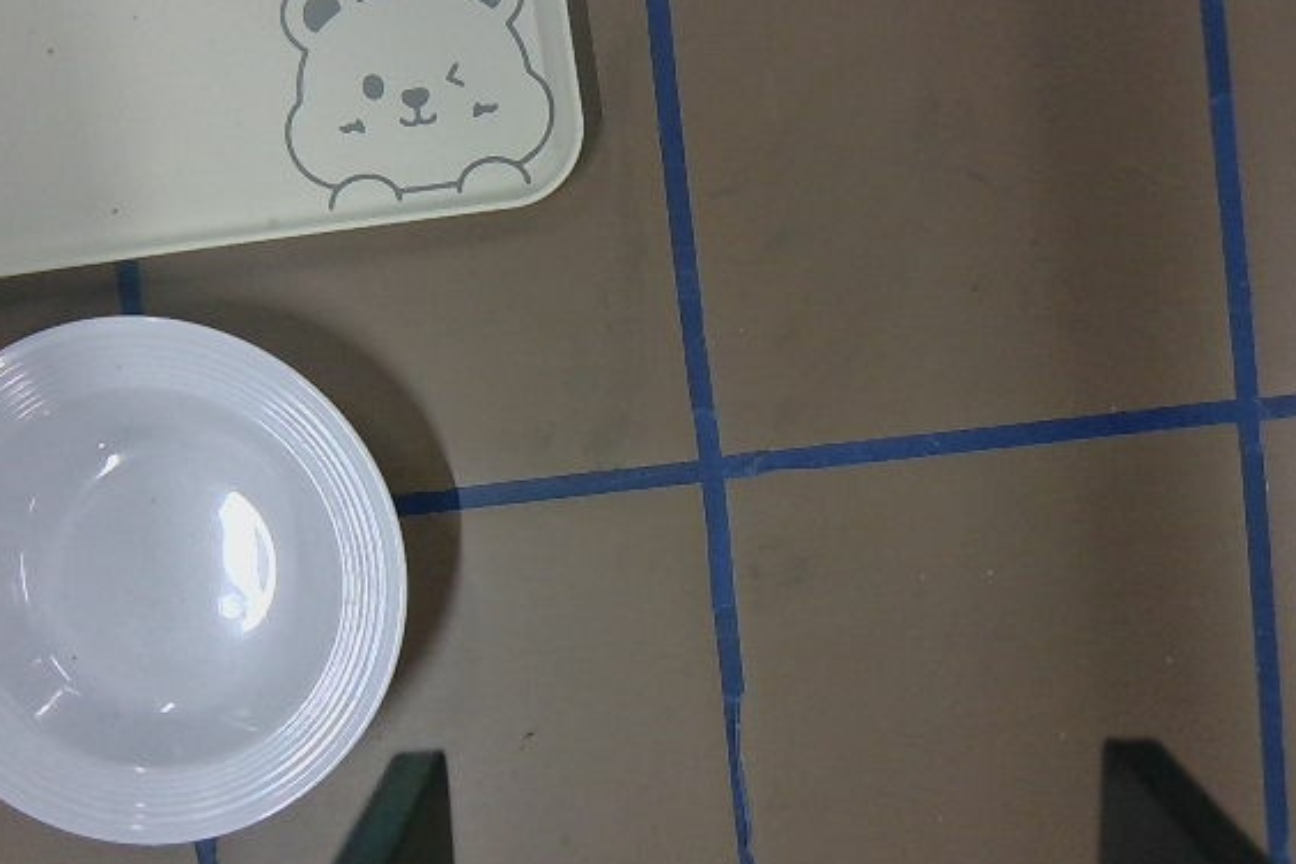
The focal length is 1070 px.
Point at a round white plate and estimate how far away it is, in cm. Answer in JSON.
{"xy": [366, 591], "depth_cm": 45.1}
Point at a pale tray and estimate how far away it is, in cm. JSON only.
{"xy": [180, 60], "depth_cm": 46.1}
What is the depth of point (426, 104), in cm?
46.2
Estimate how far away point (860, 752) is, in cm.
48.5
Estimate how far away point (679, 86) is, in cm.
46.3
